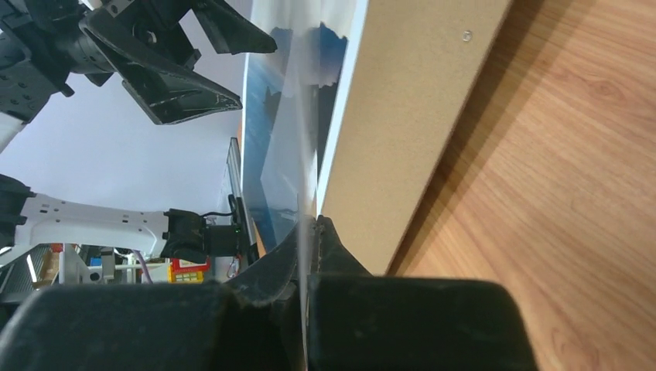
<question>Report the depth value at the surface at 189,249. I need it in centimetres. A rough figure will do. Tell me briefly.</question>
<answer>About 59 centimetres from the camera.</answer>
<question>How far are the surface at 507,158 and the surface at 446,253 from each other? I need it in centimetres. A rough figure will do. Tell me briefly.</question>
<answer>Around 6 centimetres.</answer>
<question>From where this photo was taken, how far away is the surface at 491,161? I need it in centimetres. A rough figure will do. Tell me briefly.</question>
<answer>It's 17 centimetres away.</answer>
<question>Between the surface at 591,83 and the surface at 414,245, which is further from where the shot was taken? Tell me briefly.</question>
<answer>The farther one is the surface at 414,245.</answer>
<question>Find the distance between the surface at 591,83 and the surface at 491,161. I need it in centimetres. A rough figure will do. Tell me briefly.</question>
<answer>Approximately 5 centimetres.</answer>
<question>What depth does the camera see the surface at 446,253 at? I need it in centimetres. A rough figure will do. Tell me briefly.</question>
<answer>That's 19 centimetres.</answer>
<question>At what distance from the camera does the surface at 507,158 appear? I need it in centimetres. A rough figure will do. Tell me briefly.</question>
<answer>The surface at 507,158 sits about 16 centimetres away.</answer>
<question>Straight-line distance, the surface at 414,245 to the surface at 189,249? I need it in centimetres. A rough figure will do. Tell me briefly.</question>
<answer>Best guess: 48 centimetres.</answer>
